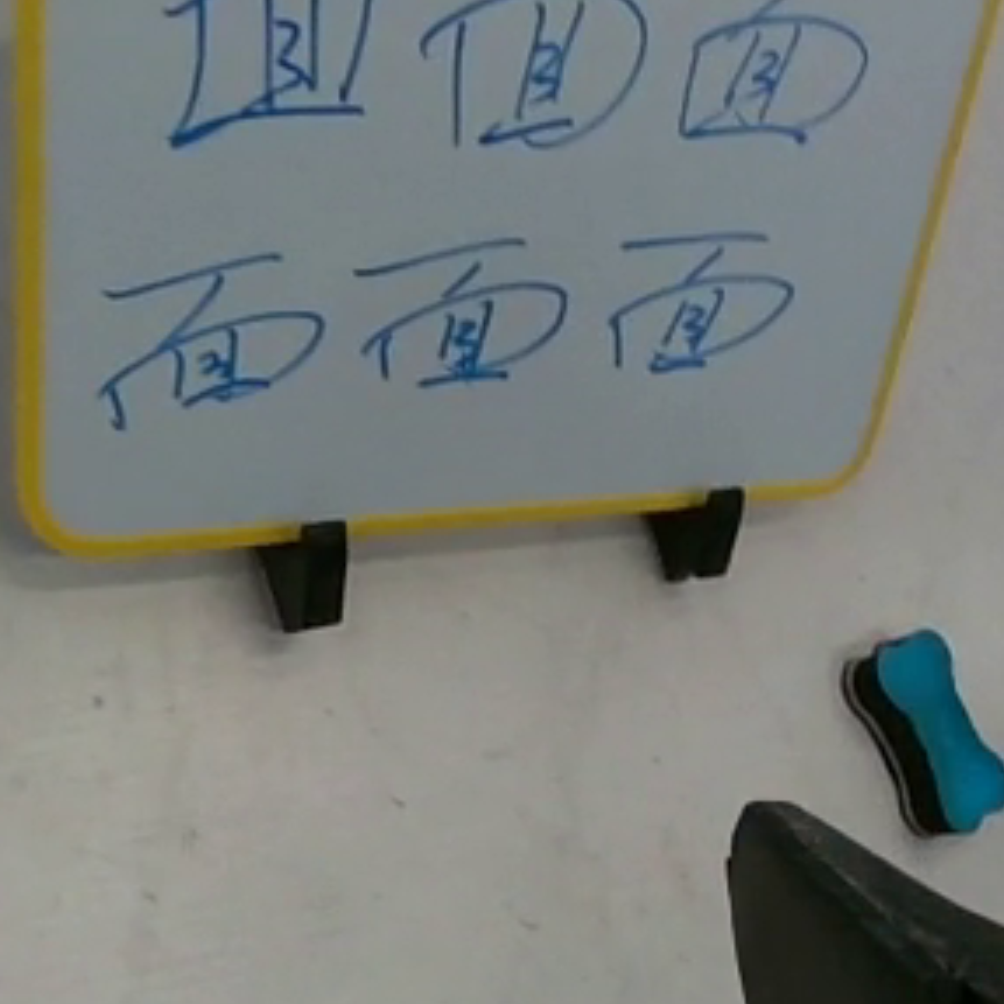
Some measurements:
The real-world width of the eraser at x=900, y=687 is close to 1.4 inches.
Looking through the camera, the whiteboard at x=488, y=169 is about 14.3 inches away.
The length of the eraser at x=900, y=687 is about 2.9 inches.
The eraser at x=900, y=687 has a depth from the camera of 19.2 inches.
